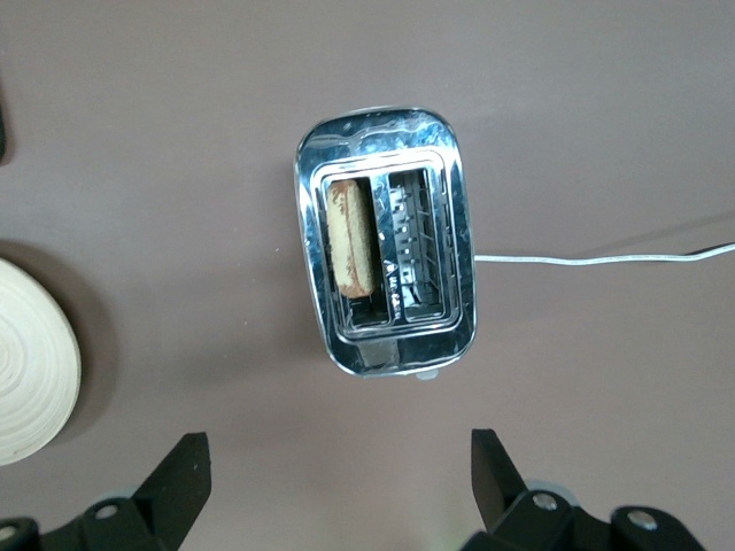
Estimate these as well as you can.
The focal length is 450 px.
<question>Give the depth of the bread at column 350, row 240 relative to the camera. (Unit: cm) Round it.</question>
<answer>41 cm</answer>
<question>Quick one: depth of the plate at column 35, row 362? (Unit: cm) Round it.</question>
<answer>59 cm</answer>
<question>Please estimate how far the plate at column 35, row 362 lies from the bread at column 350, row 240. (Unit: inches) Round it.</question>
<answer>19 in</answer>
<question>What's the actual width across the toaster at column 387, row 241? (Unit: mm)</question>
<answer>152 mm</answer>
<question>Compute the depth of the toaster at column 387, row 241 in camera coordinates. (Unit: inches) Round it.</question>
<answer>16 in</answer>
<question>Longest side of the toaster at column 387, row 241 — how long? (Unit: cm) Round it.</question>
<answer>25 cm</answer>
